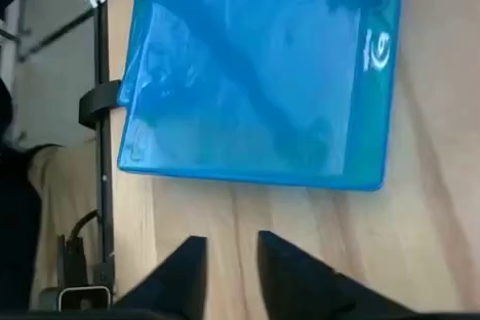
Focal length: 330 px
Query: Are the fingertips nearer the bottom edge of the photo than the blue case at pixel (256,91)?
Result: yes
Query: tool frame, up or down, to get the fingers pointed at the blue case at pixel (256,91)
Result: up
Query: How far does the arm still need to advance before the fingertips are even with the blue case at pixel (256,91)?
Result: 11 centimetres
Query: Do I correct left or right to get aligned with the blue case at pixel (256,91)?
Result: right
